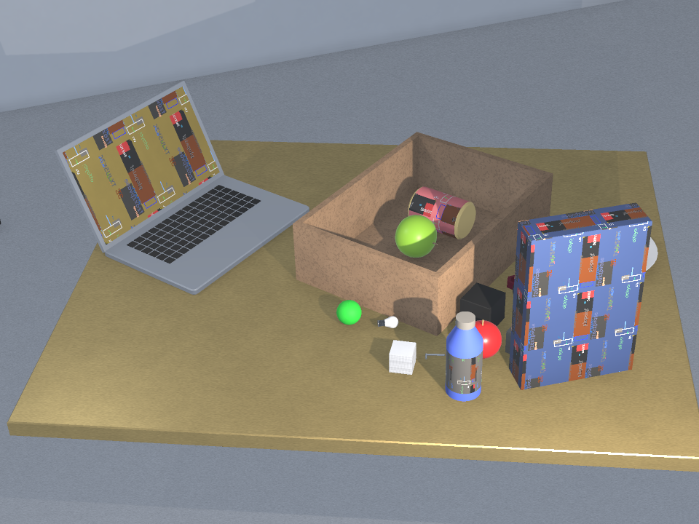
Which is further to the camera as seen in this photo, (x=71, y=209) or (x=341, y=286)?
(x=71, y=209)

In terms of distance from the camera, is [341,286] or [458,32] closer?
[341,286]

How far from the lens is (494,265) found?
2.108 metres

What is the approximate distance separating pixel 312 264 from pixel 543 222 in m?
0.495

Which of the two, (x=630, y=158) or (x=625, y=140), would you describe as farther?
(x=625, y=140)

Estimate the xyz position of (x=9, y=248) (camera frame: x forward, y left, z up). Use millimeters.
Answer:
(3429, 980, 39)

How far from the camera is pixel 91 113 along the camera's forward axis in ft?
13.489

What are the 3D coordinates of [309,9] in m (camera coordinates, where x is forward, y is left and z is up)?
(4.340, 0.147, 0.923)

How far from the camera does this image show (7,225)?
3530mm

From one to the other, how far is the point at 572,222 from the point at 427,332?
0.367m

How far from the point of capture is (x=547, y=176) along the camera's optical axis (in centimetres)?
219.2

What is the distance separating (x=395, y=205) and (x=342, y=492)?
673 millimetres

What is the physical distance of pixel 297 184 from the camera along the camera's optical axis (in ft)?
7.964

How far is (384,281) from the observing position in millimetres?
2015

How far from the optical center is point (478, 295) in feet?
6.569

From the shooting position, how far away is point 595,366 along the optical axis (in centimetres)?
189.4

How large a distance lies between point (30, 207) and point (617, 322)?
2258 millimetres
